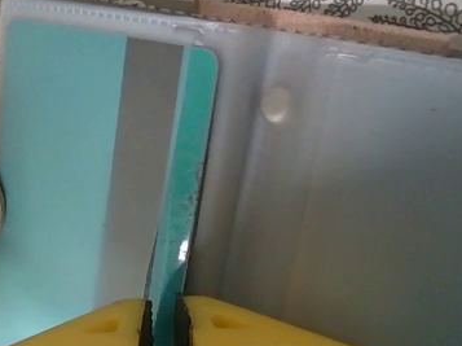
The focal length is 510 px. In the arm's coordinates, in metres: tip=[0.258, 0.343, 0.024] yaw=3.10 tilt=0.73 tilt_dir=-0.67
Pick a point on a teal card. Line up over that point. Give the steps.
Teal card: pixel (53, 167)
Where the gripper would land: (167, 320)
Error right in the picture ≈ -0.028 m
Error up in the picture ≈ 0.026 m
Picture right, in the arm's axes = (cos(yaw), sin(yaw)) = (cos(3.10), sin(3.10)) = (-0.999, 0.042)
Picture up, in the arm's axes = (-sin(yaw), cos(yaw)) = (-0.042, -0.999)
Move = error right × picture right + error up × picture up = -0.028 × (-0.999, 0.042) + 0.026 × (-0.042, -0.999) = (0.027, -0.027) m
Goal = tip + move = (0.258, 0.343) + (0.027, -0.027) = (0.285, 0.316) m
Length of the move = √(0.027² + (-0.027)²) = 0.038 m
Lined up before moving (within 0.02 m)? 0.038 ≥ 0.02, so no
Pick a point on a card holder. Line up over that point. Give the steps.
Card holder: pixel (416, 206)
Where the gripper would land: (167, 320)
Error right in the picture ≈ 0.042 m
Error up in the picture ≈ 0.025 m
Picture right, in the arm's axes = (cos(yaw), sin(yaw)) = (cos(3.10), sin(3.10)) = (-0.999, 0.042)
Picture up, in the arm's axes = (-sin(yaw), cos(yaw)) = (-0.042, -0.999)
Move = error right × picture right + error up × picture up = 0.042 × (-0.999, 0.042) + 0.025 × (-0.042, -0.999) = (-0.043, -0.023) m
Goal = tip + move = (0.258, 0.343) + (-0.043, -0.023) = (0.215, 0.320) m
Length of the move = √((-0.043)² + (-0.023)²) = 0.049 m
Lined up before moving (within 0.02 m)? 0.049 ≥ 0.02, so no
